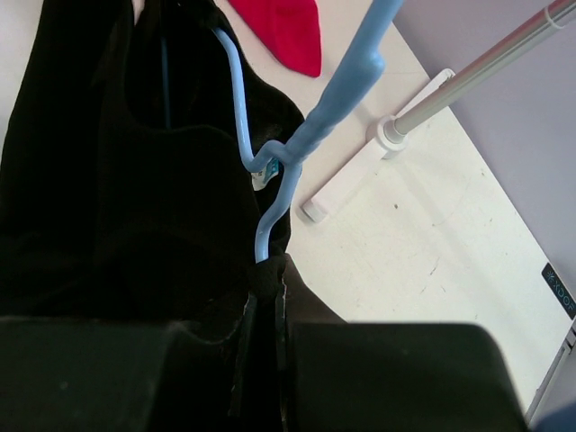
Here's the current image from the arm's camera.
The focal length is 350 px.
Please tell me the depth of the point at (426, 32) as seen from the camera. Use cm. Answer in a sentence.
It's 56.9 centimetres away.
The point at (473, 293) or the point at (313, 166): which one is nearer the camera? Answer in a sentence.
It looks like the point at (313, 166) is nearer.
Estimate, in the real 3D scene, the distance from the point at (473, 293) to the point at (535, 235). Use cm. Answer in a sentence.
The distance is about 19.6 centimetres.
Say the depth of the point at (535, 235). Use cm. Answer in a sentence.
The camera is 63.0 centimetres from the point at (535, 235).
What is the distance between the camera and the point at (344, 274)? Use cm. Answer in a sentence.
Its depth is about 46.5 centimetres.
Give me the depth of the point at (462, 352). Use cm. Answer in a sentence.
It's 3.2 centimetres away.
